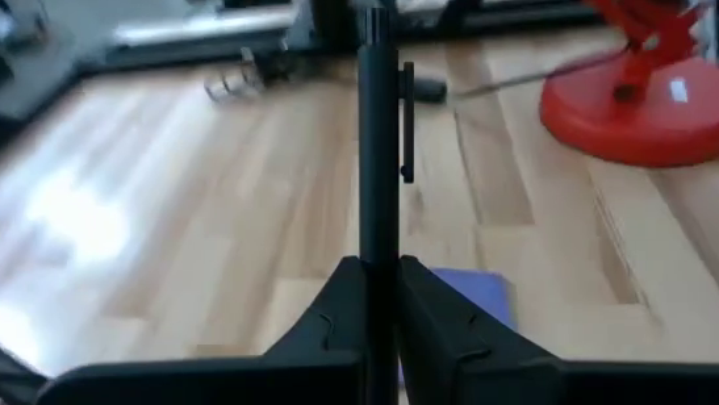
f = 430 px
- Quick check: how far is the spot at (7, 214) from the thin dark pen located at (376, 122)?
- 17.8 inches
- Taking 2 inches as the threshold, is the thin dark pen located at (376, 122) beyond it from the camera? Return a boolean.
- true
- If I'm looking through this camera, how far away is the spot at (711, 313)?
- 9.2 inches
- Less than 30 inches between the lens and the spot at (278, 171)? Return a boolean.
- true
